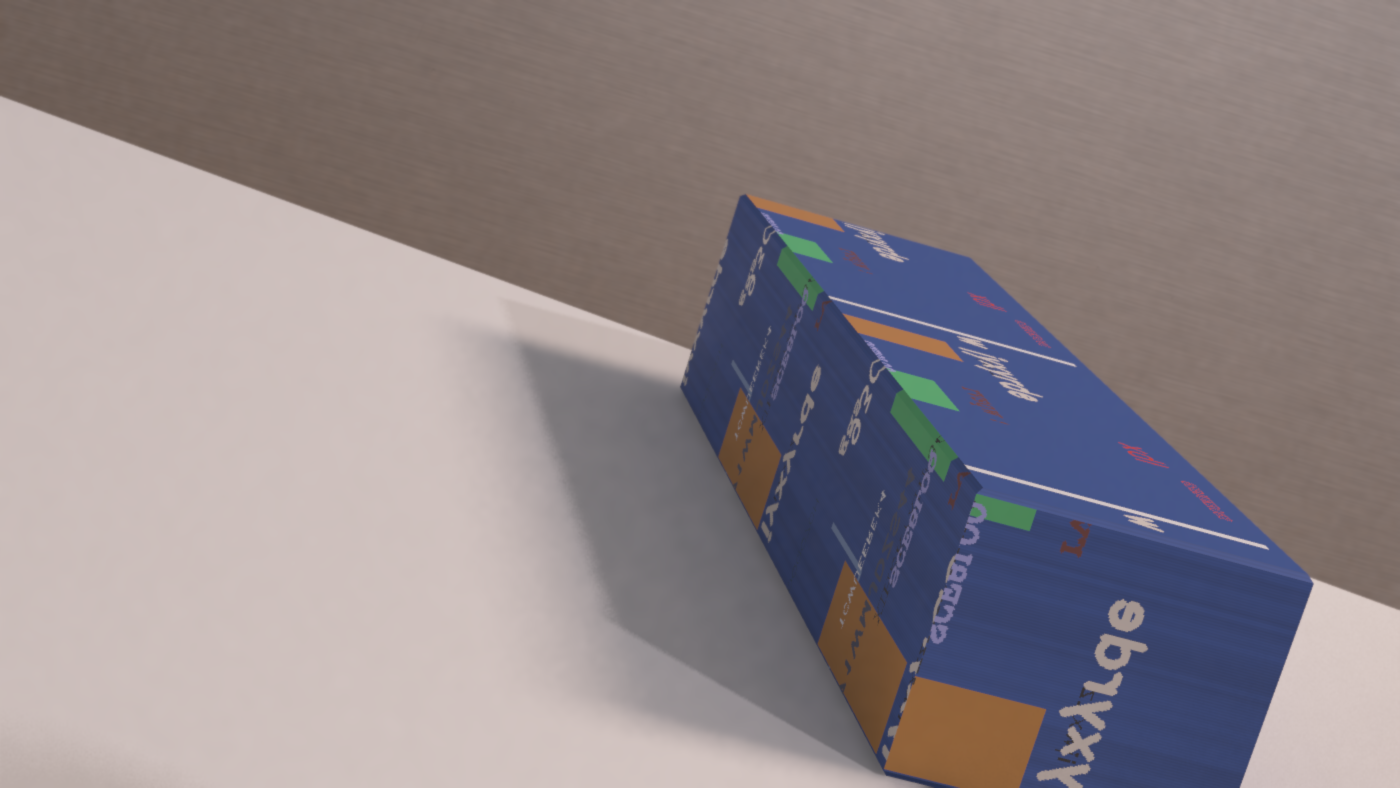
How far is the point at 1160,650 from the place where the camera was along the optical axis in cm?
39.0

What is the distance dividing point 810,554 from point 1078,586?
72 mm

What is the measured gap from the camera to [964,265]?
564 mm

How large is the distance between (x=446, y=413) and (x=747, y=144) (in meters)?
2.687

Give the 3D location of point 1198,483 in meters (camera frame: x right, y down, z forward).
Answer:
(0.069, 0.012, 0.428)

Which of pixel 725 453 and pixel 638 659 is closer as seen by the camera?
pixel 638 659

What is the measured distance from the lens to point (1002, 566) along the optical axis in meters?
0.384

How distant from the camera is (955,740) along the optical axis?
0.389 meters

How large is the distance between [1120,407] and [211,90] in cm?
274.1

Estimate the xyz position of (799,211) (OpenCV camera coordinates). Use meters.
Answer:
(0.018, -0.034, 0.567)

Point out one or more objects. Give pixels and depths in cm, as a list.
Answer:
- box [981, 522]: 38.2 cm

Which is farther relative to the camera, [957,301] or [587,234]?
[587,234]

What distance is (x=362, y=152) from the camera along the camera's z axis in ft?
10.354

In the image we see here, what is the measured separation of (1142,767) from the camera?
39.3cm

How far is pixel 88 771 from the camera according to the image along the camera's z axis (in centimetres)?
31.2

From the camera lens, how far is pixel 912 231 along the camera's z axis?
320.7cm

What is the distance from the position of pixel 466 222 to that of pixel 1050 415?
275.6 cm

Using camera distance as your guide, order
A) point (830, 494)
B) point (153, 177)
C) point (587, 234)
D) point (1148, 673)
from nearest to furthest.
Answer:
1. point (1148, 673)
2. point (830, 494)
3. point (153, 177)
4. point (587, 234)
